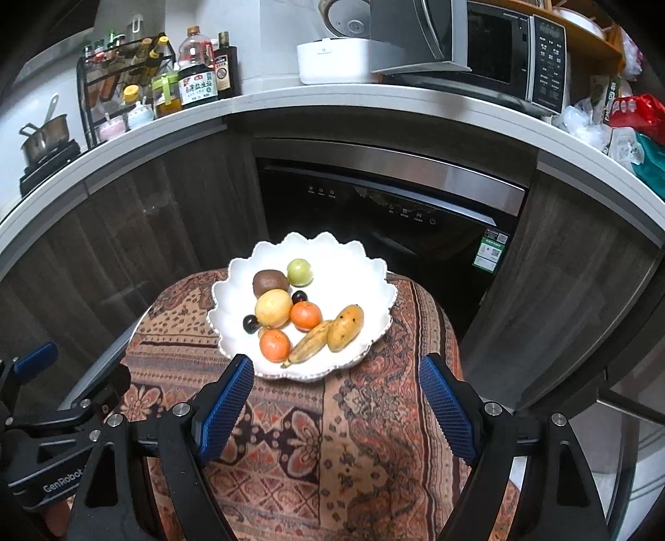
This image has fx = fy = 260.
Input: From where this photo was taken, how far away is the white scalloped bowl @ <357, 266>? (Unit: inches) A rough figure will do.
Output: 18 inches
Input: I want to know how far the patterned cloth @ <323, 437> is from the mango @ <346, 328>. (Unit: inches) A rough figure will do.
Output: 6 inches
Input: In terms of distance from the camera, does the kiwi @ <269, 281> exceed the patterned cloth @ <323, 437>? True or false?
Output: true
Input: Tell me if the surface at <116, 337> is nearer to the camera than 33 inches. True or false?
Output: true
Input: Checking: how far is the kiwi @ <269, 281> from the white scalloped bowl @ <357, 266>? (Unit: inches) A rough figure will do.
Output: 6 inches
Input: depth of the surface at <442, 383>
(Unit: inches) A rough figure will do.
Output: 3 inches
